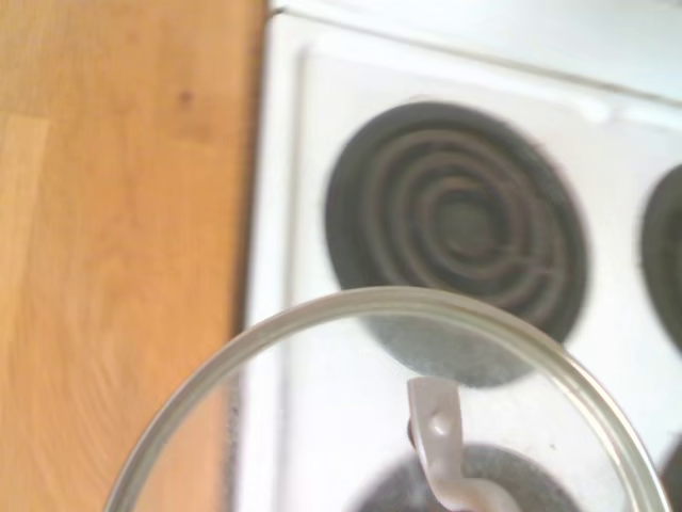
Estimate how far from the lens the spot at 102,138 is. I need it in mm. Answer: 351
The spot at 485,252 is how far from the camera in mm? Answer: 424
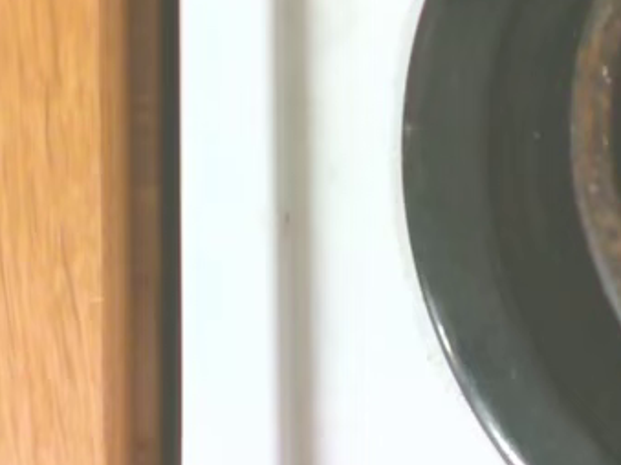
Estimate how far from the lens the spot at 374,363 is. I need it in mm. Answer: 214
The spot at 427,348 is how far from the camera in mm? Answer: 215
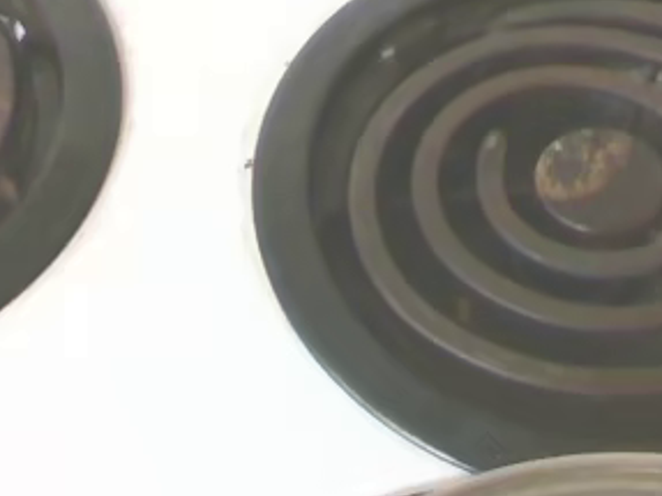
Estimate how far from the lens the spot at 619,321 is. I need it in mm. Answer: 353
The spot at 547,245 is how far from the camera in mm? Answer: 365
